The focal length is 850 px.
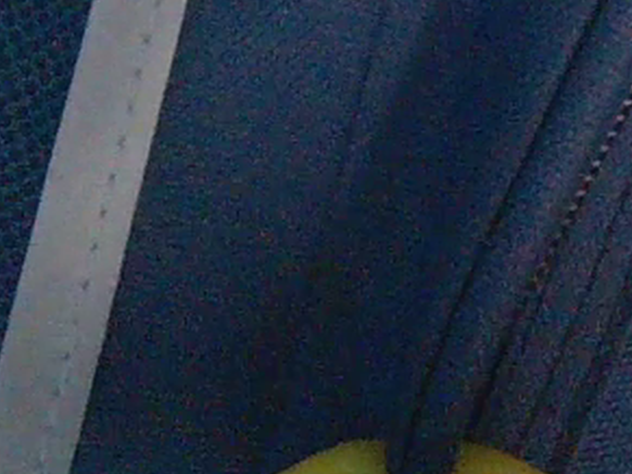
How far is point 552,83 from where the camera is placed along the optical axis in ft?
0.261

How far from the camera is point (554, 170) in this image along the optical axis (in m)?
0.079

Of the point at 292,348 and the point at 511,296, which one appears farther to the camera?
the point at 292,348

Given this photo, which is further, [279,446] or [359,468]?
[279,446]

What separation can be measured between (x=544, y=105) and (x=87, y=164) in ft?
0.163

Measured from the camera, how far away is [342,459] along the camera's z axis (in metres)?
0.086

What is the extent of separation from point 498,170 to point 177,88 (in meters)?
0.038

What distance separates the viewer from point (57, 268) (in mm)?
97

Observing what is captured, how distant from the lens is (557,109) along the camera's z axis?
0.080 meters

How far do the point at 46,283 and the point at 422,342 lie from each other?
0.042m

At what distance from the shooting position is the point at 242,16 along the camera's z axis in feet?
0.313

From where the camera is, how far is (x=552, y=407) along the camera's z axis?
97 millimetres

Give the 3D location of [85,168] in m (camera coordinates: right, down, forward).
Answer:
(-0.025, -0.008, 0.096)

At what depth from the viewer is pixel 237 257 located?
3.95 inches

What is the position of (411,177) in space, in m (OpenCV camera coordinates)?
(0.011, -0.007, 0.094)

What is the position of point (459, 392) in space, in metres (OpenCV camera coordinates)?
(0.014, 0.015, 0.083)

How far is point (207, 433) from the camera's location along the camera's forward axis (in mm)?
104

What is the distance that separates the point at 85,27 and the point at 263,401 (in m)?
0.048

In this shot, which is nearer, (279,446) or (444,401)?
(444,401)
